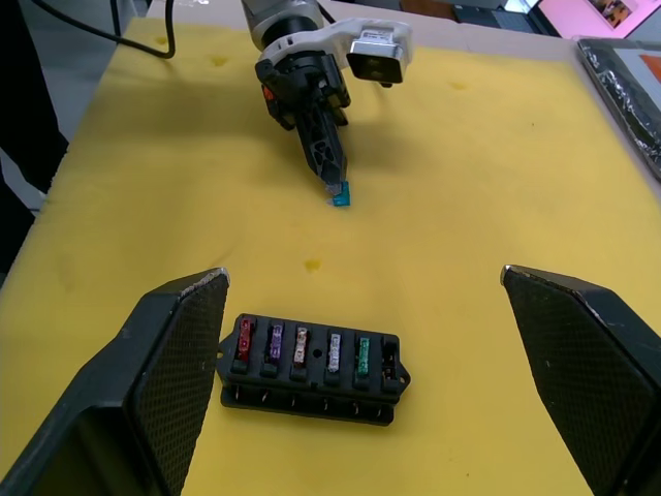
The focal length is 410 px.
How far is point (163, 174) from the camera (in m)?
0.30
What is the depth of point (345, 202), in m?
0.30
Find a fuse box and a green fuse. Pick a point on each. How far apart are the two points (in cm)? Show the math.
Fuse box: pixel (306, 369), depth ≈ 20.0 cm
Green fuse: pixel (364, 348), depth ≈ 20.9 cm
Difference in the image plane ≈ 3.0 cm
Depth difference = 20.9 - 20.0 = 0.9 cm
Straight-line distance = √(difference in the image plane² + depth difference²) = √(3.0² + 0.9²) = 3.1 cm
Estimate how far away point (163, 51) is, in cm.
38.3
